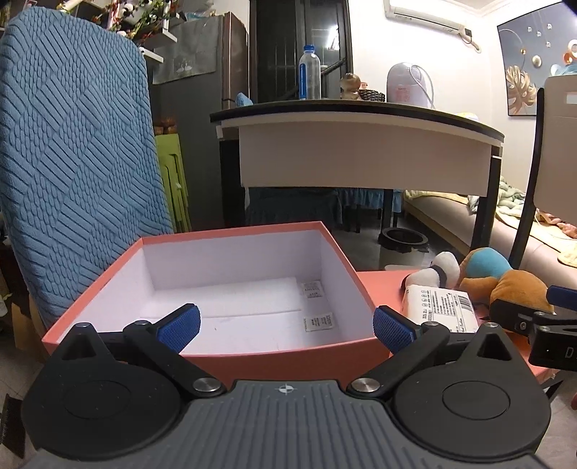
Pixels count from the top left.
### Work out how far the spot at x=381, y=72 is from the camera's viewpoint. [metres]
1.964 metres

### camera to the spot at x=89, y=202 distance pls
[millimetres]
296 millimetres

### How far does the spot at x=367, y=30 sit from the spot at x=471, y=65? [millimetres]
1114 millimetres

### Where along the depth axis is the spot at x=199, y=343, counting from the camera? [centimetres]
35.3 centimetres

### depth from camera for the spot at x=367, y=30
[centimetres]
181.5 centimetres

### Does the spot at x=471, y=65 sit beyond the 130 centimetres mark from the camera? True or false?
True

